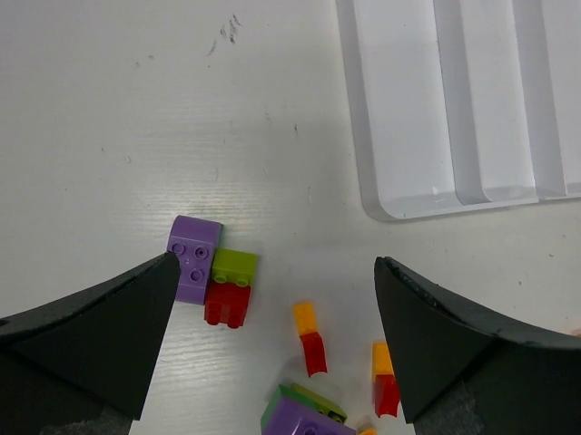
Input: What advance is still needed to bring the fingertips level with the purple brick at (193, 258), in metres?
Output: 0.055m
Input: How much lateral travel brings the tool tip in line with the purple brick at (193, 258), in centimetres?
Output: Left by 6.1cm
